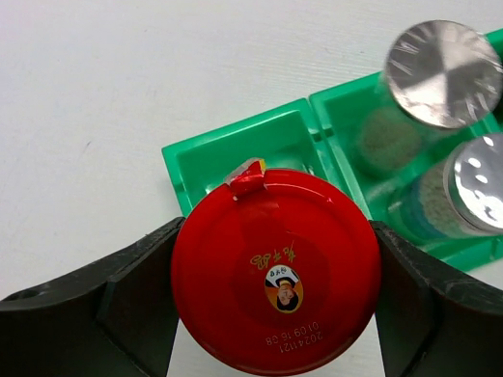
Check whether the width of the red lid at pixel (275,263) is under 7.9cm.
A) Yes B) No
A
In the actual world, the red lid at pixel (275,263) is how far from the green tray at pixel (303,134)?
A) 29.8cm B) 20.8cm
B
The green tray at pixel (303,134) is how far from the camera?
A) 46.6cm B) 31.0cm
B
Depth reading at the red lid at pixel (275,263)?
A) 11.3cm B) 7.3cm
A
